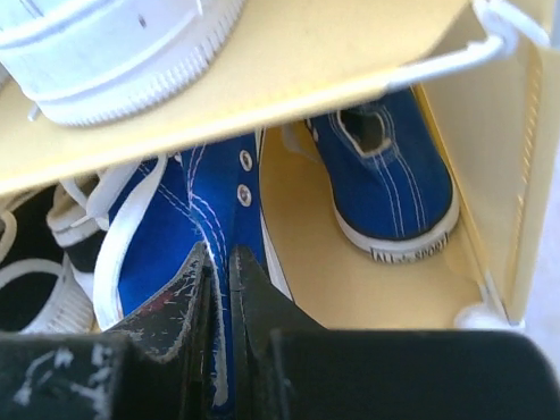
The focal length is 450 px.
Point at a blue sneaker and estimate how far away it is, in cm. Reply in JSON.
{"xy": [393, 190], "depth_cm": 20.6}
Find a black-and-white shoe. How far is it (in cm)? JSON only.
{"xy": [15, 285], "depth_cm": 26.8}
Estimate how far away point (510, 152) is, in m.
0.135
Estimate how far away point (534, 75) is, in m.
0.103
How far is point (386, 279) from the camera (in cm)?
24.6
